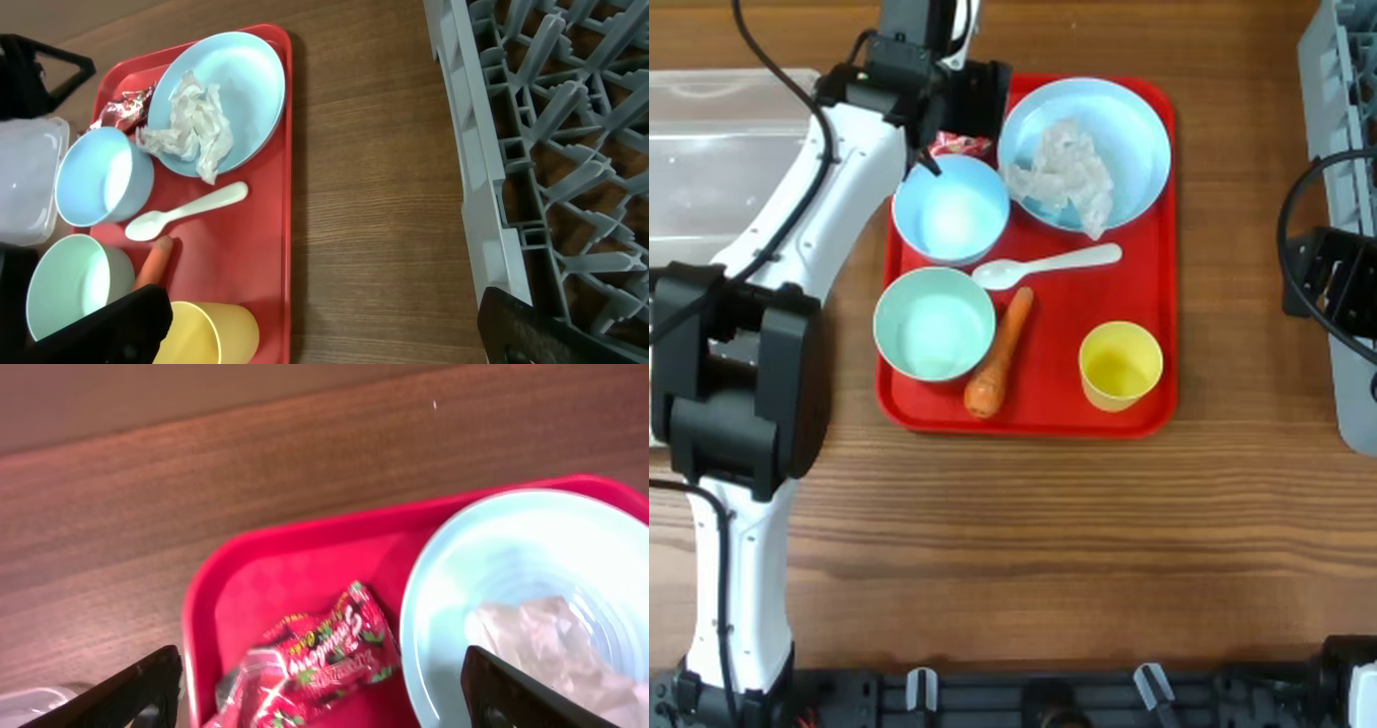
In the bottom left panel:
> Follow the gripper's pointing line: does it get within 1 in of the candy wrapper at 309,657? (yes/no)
no
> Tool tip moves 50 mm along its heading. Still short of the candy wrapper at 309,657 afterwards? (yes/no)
yes
